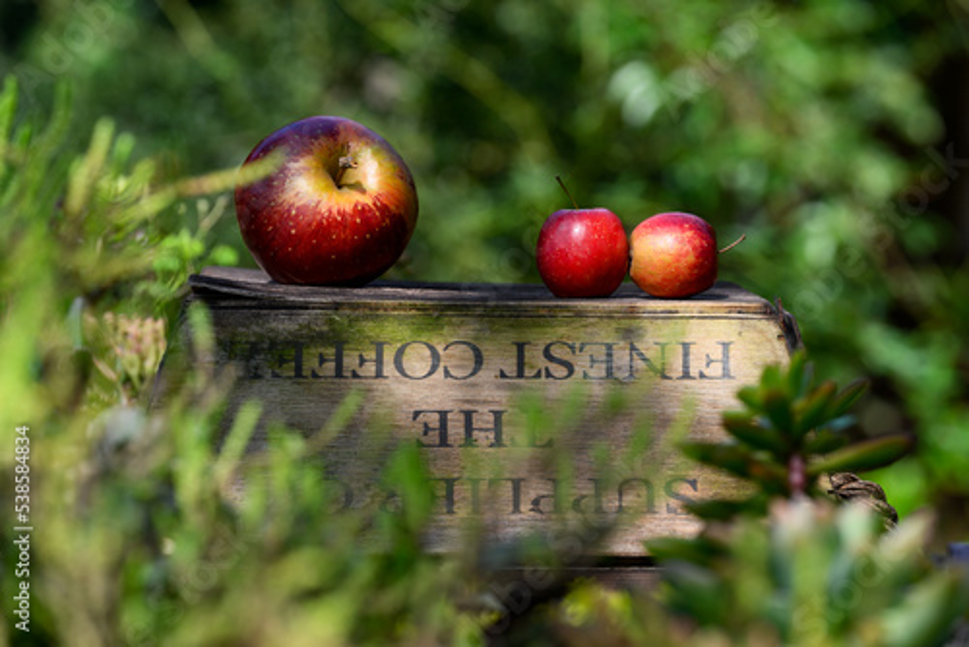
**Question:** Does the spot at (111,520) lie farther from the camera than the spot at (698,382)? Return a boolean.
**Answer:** False

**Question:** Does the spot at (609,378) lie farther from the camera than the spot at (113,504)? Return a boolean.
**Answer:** True

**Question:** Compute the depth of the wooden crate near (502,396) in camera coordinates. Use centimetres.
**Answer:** About 67.5 cm

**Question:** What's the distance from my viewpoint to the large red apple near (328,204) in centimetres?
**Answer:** About 70.6 cm

